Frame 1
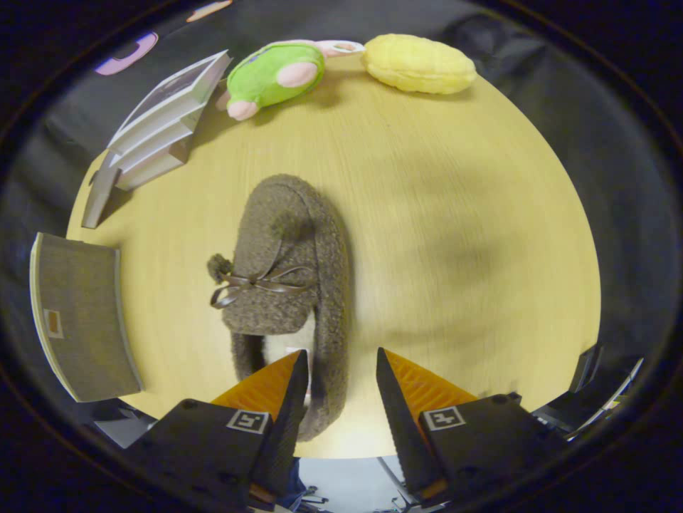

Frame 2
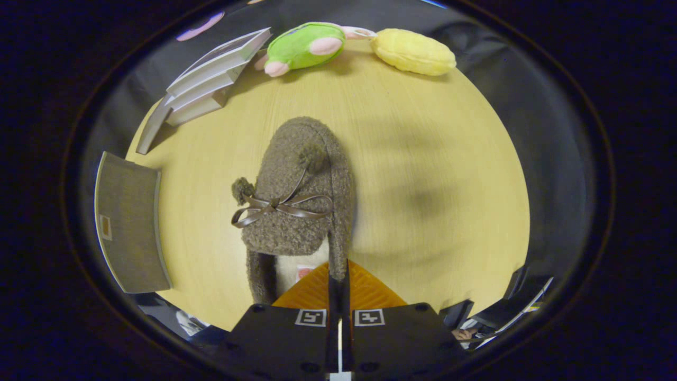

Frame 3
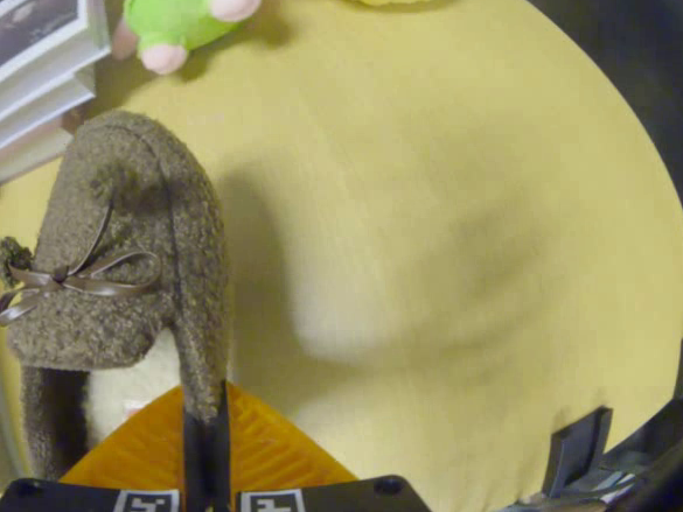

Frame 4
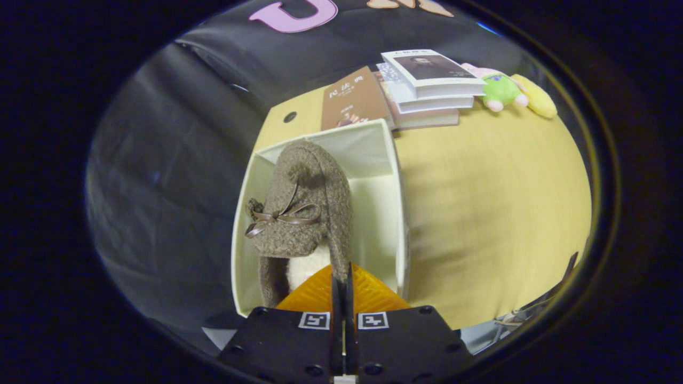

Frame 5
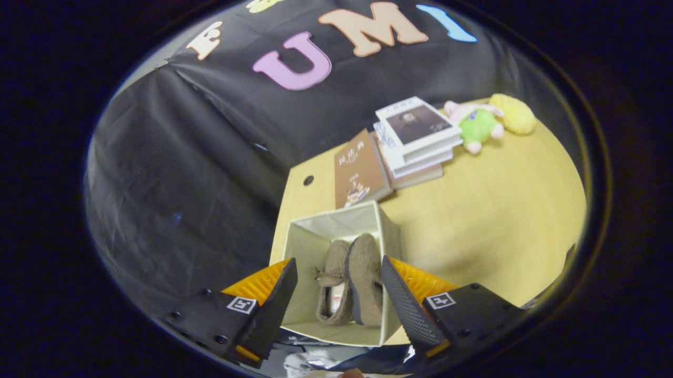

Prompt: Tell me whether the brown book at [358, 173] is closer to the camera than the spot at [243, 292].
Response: No.

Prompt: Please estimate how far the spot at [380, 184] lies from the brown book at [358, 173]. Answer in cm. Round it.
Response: 10

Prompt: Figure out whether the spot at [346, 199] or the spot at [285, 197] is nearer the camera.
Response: spot at [346, 199]

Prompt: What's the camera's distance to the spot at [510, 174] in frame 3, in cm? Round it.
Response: 28

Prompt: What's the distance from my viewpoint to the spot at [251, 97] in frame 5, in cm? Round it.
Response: 64

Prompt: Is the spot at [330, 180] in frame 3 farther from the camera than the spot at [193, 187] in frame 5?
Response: No.

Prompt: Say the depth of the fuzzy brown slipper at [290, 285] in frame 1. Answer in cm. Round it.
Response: 14

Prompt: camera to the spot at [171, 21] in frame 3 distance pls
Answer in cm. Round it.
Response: 25

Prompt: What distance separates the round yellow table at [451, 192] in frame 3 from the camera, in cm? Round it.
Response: 27

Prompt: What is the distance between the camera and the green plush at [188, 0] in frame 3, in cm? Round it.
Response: 23

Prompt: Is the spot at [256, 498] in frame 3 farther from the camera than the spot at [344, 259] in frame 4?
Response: No.

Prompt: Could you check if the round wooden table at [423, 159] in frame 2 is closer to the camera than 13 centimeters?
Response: No.

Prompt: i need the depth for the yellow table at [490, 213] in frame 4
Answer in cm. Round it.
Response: 22

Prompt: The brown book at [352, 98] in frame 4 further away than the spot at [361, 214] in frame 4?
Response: Yes.

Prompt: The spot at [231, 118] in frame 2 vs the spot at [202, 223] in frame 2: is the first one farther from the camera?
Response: Yes.

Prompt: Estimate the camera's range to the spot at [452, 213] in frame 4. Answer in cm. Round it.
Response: 25

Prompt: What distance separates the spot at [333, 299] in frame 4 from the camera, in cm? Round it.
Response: 9

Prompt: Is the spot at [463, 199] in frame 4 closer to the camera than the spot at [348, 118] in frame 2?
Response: No.

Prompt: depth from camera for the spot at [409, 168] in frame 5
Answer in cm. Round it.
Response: 40

